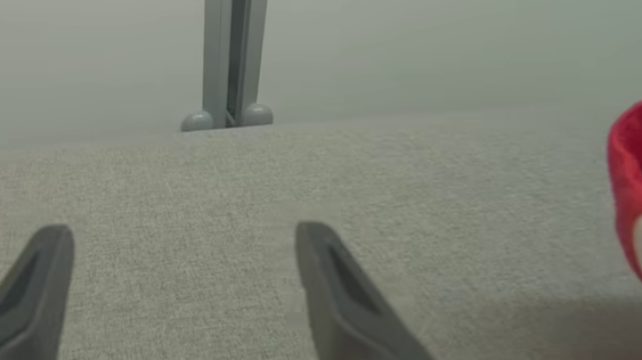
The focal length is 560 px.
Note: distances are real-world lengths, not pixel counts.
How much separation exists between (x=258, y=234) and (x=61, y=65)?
16.85 inches

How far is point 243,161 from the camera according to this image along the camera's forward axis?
13.91 inches

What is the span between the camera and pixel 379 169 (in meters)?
0.357

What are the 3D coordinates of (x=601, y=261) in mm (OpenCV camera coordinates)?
(130, 39, 297)

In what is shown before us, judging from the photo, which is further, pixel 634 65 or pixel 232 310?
pixel 634 65

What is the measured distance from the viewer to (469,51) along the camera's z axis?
766 millimetres

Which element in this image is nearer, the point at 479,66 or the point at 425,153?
the point at 425,153

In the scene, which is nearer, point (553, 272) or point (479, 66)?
point (553, 272)

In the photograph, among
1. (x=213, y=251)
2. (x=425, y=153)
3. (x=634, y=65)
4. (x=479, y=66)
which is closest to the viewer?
(x=213, y=251)

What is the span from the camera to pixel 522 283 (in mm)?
274

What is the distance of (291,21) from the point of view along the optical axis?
0.669 meters

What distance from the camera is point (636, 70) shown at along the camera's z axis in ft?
2.836

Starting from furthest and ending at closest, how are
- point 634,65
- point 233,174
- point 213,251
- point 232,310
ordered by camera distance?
point 634,65 > point 233,174 > point 213,251 > point 232,310

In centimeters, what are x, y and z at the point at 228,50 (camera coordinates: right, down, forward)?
(-10.9, -15.3, 65.6)

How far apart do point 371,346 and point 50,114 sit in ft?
2.063

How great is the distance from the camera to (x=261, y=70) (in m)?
0.694

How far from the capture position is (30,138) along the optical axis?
2.007ft

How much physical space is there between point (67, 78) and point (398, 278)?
0.486m

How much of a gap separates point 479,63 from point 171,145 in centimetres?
52.1

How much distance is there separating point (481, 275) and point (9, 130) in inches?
21.80

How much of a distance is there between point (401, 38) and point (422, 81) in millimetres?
72

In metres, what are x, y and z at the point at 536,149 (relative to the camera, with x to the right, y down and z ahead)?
(0.136, -0.019, 0.403)

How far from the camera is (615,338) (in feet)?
0.830
